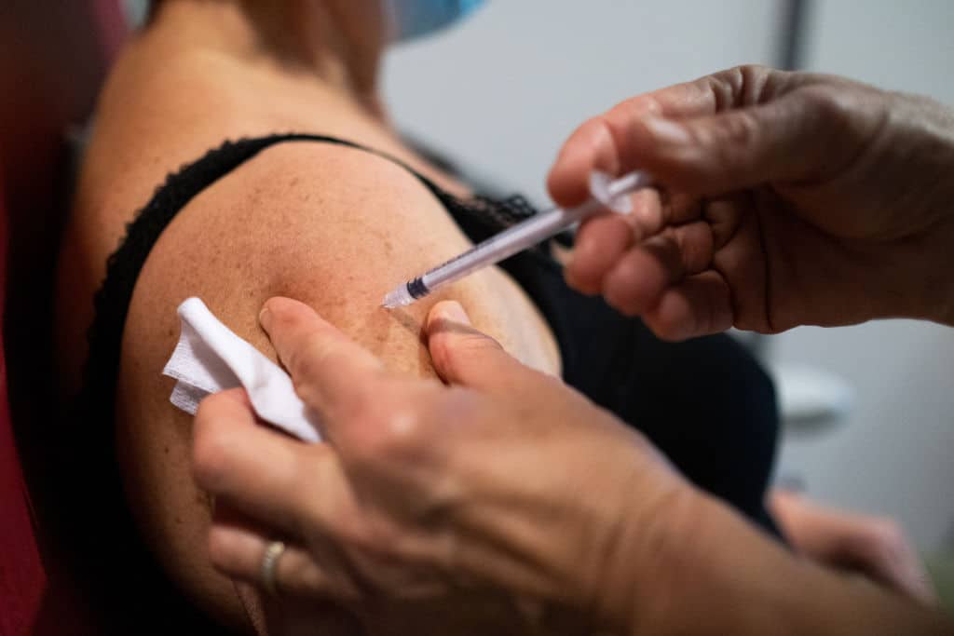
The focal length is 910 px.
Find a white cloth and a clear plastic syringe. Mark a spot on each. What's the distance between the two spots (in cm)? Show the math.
White cloth: pixel (231, 370), depth ≈ 27.8 cm
Clear plastic syringe: pixel (520, 237), depth ≈ 27.7 cm
Difference in the image plane ≈ 9.7 cm
Depth difference = 27.8 - 27.7 = 0.1 cm
Total distance = √(difference in the image plane² + depth difference²) = √(9.7² + 0.1²) = 9.7 cm
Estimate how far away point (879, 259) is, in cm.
33.5
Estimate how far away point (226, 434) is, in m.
0.251
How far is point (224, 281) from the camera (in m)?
0.310
